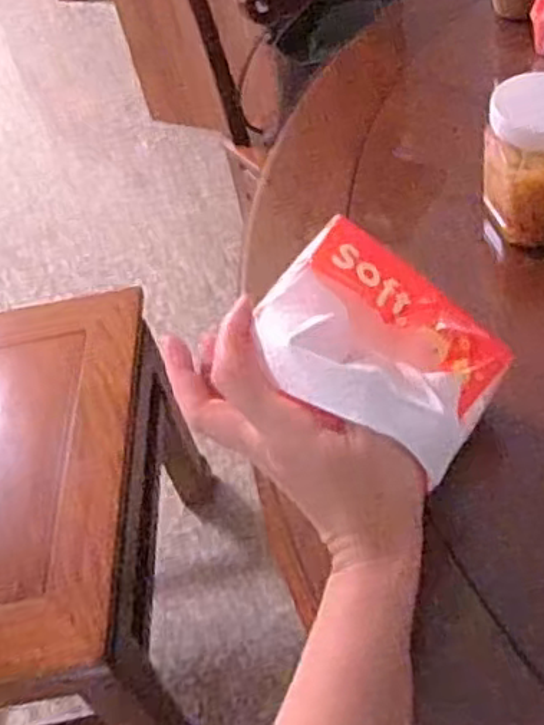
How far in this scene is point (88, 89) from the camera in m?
2.319

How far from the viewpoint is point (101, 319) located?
3.381 feet

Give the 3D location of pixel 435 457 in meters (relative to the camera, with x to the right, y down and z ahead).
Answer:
(0.081, 0.045, 0.403)

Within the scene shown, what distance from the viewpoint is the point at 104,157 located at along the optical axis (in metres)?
2.067

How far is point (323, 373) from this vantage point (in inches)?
15.20

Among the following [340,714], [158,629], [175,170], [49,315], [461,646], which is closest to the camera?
[340,714]

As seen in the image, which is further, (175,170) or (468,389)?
(175,170)

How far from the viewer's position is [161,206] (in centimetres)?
191.7

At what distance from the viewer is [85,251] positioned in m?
1.836

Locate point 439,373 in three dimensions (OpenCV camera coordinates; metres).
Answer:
(0.088, 0.005, 0.422)

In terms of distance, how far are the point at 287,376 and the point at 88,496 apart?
556 mm

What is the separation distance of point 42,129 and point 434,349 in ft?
6.590

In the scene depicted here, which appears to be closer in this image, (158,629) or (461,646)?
(461,646)

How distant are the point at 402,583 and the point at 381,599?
0.045ft

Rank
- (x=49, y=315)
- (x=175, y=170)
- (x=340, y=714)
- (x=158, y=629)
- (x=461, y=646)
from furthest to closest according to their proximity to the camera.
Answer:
(x=175, y=170) > (x=158, y=629) > (x=49, y=315) > (x=461, y=646) > (x=340, y=714)

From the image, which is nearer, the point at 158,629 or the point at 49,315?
the point at 49,315

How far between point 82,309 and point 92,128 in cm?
125.9

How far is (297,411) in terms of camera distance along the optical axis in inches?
15.23

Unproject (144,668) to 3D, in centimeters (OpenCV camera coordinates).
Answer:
(-13.1, 31.7, 95.6)

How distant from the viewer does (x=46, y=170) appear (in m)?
2.042

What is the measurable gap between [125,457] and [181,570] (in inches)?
18.58

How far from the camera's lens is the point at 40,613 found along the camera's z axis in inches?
32.40
